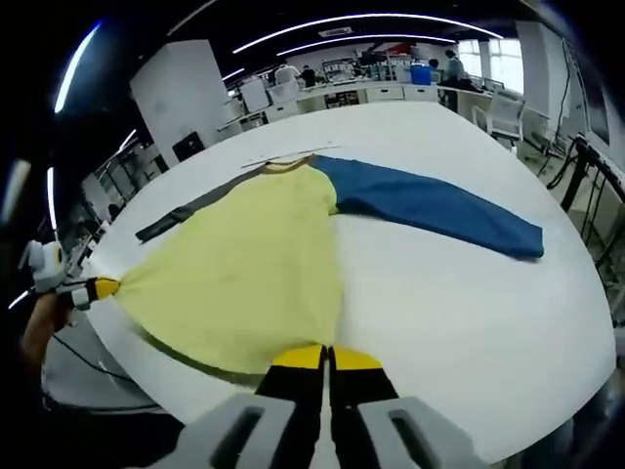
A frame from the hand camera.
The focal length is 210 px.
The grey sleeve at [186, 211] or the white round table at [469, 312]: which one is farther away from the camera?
grey sleeve
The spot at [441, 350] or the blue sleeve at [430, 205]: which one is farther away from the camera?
blue sleeve at [430, 205]
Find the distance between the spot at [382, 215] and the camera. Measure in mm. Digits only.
253
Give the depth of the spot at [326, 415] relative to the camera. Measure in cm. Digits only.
11.9
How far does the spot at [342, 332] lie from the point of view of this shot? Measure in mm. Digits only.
168
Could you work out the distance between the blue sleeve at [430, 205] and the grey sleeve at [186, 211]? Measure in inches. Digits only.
20.2
